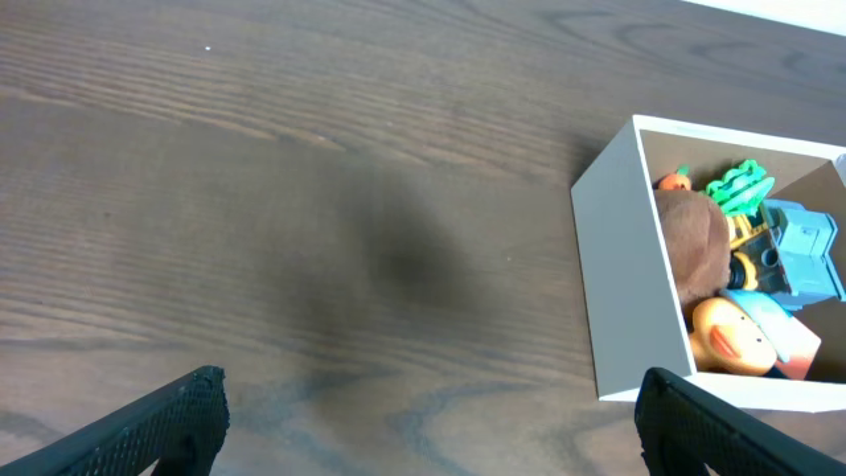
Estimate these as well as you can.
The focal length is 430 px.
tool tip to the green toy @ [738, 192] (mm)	345
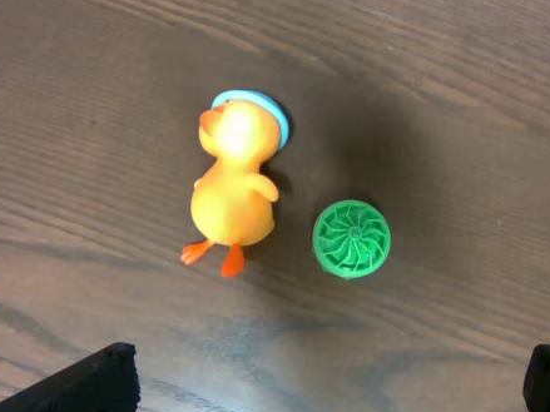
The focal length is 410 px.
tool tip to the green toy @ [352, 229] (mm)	173
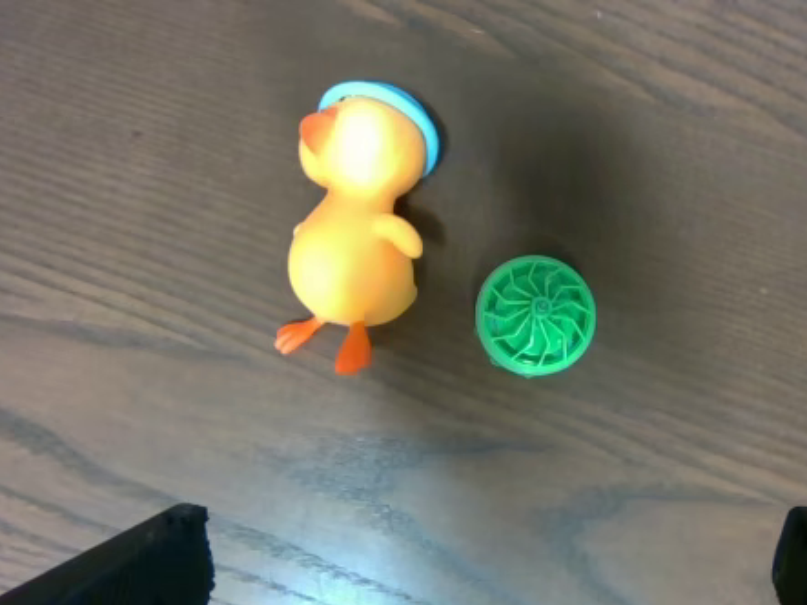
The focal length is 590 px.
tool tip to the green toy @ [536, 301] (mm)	162
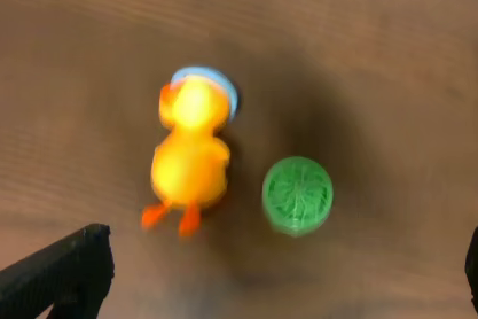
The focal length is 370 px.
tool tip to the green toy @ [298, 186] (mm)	176
